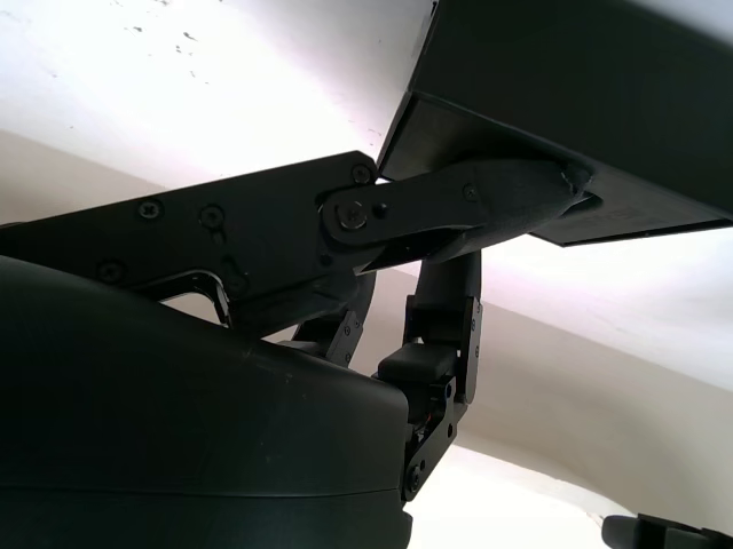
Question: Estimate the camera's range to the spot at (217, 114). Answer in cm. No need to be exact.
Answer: 26 centimetres

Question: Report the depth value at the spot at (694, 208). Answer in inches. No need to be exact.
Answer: 4 inches

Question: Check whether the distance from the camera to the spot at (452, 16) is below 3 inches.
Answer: no

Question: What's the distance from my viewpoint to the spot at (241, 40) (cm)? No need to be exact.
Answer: 18 centimetres

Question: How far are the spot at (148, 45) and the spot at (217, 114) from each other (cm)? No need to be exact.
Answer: 6 centimetres

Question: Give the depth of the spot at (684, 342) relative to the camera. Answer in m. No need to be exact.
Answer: 0.43 metres

